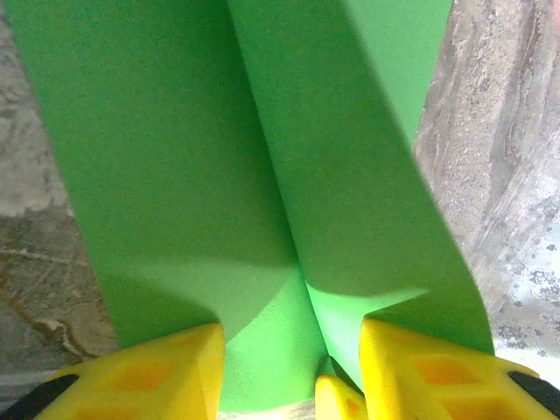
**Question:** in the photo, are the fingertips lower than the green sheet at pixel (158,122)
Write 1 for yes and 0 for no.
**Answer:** 1

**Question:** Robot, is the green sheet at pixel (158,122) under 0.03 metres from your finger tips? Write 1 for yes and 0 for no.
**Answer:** 0

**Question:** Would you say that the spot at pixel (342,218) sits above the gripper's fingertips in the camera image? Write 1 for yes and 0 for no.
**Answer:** 1

